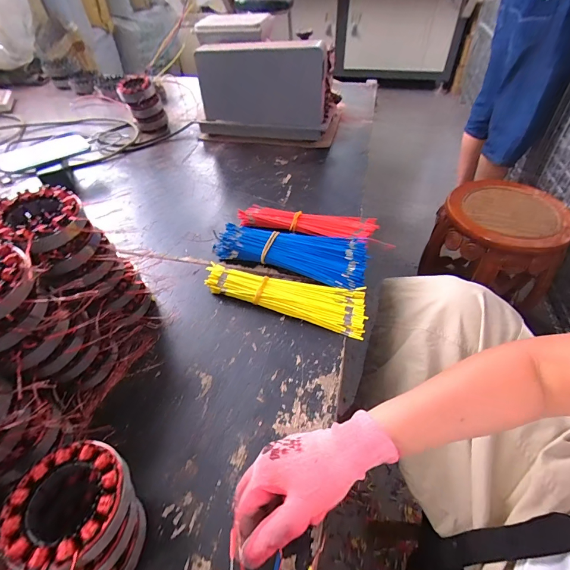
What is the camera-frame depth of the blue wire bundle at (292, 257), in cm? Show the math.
Edges: (213, 247), (366, 265)
True span across the line of sight ~ 25.4 cm
Span in the image = sqrt((366 - 213)**2 + (265 - 247)**2) = 154 px
Focal length ~ 340 px
Distance = focal length * true span / span in the image = 340 * 25.4 / 154 = 56.1 cm
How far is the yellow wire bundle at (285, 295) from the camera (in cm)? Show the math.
Edges: (205, 284), (365, 312)
True span across the line of sight ~ 24.2 cm
Span in the image = sqrt((365 - 205)**2 + (312 - 284)**2) = 162 px
Distance = focal length * true span / span in the image = 340 * 24.2 / 162 = 50.8 cm
